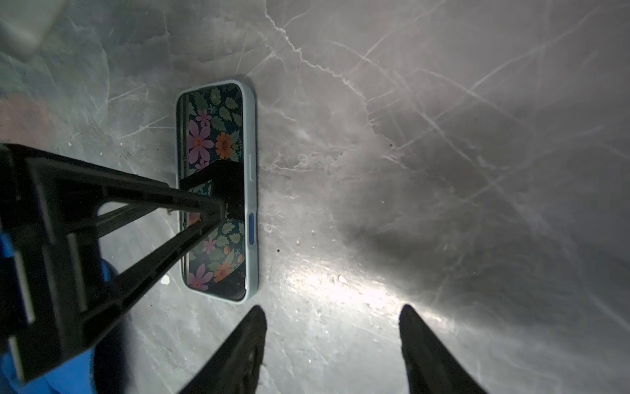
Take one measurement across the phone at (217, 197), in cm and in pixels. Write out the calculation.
Physical span ≈ 15.6 cm
Edges: (214, 83), (220, 298)
Span in pixels = sqrt((220 - 214)^2 + (298 - 83)^2) = 215 px
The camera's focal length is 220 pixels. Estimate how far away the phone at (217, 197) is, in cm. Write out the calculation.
Depth = focal length * physical span / span in pixels = 220 * 15.6 / 215 = 16.0 cm
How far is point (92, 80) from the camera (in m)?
0.247
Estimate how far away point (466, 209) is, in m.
0.114
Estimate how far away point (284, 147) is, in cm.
15.5
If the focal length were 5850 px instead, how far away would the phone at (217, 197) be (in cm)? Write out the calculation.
Depth = focal length * physical span / span in pixels = 5850 * 15.6 / 215 = 424.5 cm
